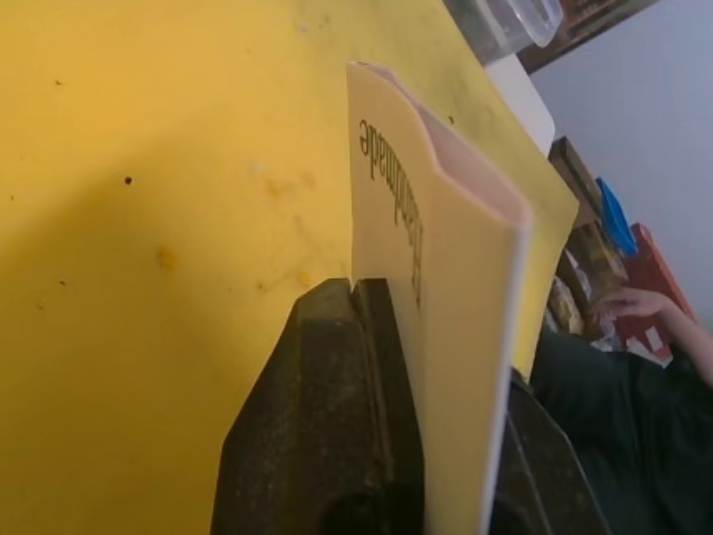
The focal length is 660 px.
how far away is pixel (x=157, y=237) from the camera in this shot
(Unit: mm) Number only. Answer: 124
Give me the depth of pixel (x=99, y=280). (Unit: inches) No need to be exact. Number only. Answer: 4
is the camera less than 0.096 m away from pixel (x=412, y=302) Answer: Yep
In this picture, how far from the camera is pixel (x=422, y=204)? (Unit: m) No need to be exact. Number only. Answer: 0.06
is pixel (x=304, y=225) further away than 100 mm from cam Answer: Yep
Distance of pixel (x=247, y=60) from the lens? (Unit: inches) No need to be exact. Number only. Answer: 7
